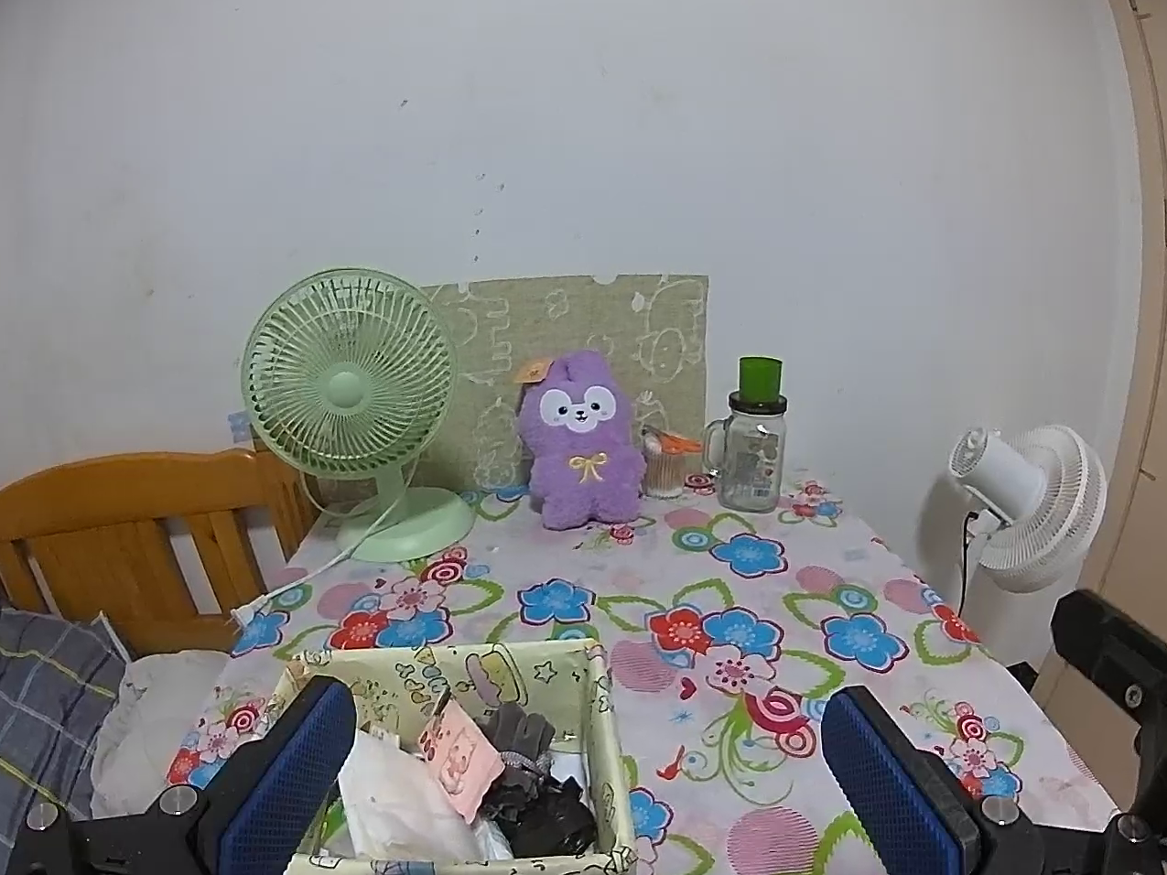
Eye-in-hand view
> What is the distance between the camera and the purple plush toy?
0.664 metres
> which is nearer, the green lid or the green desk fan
The green desk fan
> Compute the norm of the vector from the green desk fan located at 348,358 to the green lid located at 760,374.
0.452 metres
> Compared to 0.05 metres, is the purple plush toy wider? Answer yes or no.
Yes
